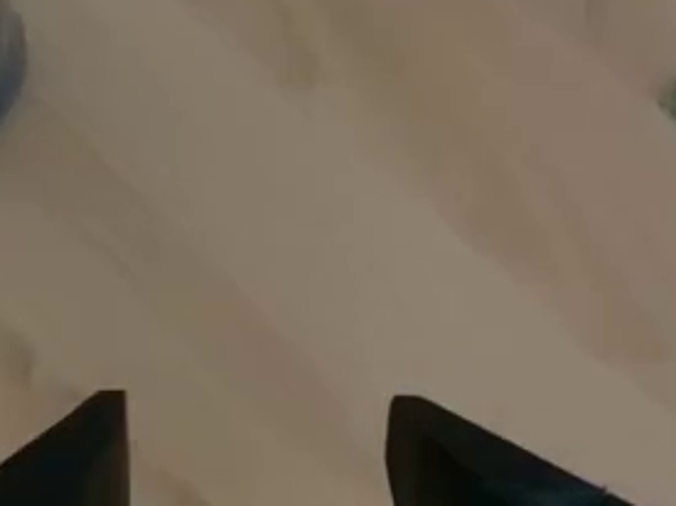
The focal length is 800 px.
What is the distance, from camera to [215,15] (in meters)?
0.263

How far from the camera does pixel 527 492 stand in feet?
0.258

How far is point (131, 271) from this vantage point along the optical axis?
0.242 metres

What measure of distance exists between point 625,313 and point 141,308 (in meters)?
0.157

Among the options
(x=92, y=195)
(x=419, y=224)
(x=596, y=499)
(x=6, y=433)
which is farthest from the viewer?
(x=6, y=433)

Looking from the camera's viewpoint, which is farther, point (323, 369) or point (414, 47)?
point (414, 47)

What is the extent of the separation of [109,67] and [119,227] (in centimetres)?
5.3

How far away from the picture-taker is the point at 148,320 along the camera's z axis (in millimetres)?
241

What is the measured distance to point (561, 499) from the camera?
77 millimetres

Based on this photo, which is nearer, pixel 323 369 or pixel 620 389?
pixel 323 369

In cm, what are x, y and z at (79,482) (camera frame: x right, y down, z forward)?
(-2.5, 2.2, 7.3)

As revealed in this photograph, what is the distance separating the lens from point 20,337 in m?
0.231

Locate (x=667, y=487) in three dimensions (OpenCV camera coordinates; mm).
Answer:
(103, 75, 269)

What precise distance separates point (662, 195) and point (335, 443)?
13.8 centimetres

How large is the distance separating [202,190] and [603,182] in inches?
5.23

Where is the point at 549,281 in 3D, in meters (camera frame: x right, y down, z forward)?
(0.067, 0.010, 0.272)

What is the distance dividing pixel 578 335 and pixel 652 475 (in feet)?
0.163

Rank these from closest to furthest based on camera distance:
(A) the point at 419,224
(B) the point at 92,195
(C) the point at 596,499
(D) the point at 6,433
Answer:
(C) the point at 596,499 → (B) the point at 92,195 → (A) the point at 419,224 → (D) the point at 6,433

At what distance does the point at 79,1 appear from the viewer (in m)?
0.254

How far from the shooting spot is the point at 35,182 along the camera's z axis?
0.240m

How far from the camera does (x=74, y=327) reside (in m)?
0.236

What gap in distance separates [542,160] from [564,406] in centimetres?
8.0

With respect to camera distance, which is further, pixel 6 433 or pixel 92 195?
pixel 6 433
